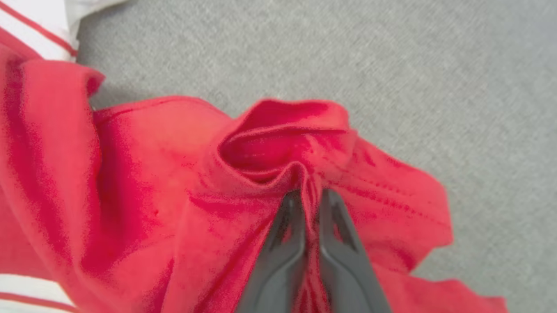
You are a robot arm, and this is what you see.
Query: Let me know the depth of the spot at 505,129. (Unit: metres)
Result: 0.201 m.
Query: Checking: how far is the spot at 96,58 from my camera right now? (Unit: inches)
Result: 7.6 in.
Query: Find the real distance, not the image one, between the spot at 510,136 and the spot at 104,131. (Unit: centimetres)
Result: 23.1 cm.
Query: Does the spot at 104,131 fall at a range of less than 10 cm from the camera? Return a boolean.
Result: False
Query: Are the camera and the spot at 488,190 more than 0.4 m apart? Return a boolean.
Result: False
